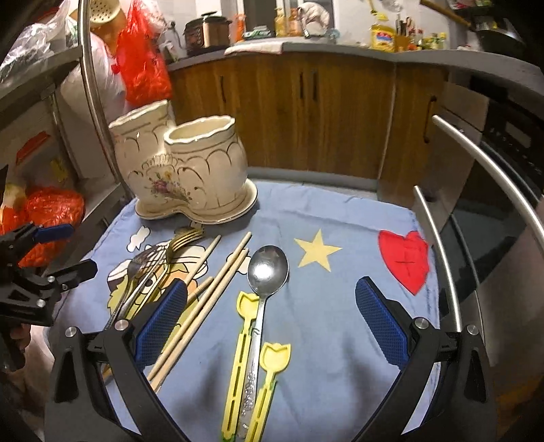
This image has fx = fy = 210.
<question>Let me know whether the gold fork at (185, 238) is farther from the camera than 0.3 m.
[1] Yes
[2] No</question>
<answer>[2] No</answer>
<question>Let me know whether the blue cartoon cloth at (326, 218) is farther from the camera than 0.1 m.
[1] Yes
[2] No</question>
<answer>[1] Yes</answer>
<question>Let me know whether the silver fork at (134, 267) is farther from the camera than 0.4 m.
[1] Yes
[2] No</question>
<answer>[2] No</answer>
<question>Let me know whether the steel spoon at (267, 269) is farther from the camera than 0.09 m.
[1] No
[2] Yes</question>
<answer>[2] Yes</answer>
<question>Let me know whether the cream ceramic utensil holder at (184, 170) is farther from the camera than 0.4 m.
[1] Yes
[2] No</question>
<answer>[2] No</answer>
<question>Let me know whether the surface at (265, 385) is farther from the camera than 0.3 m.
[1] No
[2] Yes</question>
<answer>[1] No</answer>
